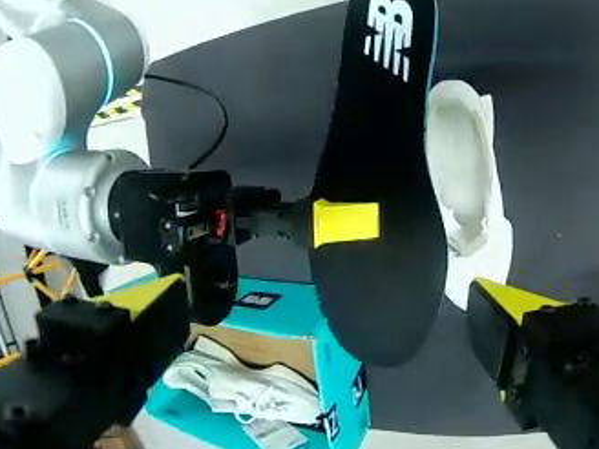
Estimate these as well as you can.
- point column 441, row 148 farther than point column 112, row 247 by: 13.5 cm
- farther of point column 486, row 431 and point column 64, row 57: point column 486, row 431
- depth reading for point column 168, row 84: 64.8 cm
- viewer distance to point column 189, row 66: 61.8 cm
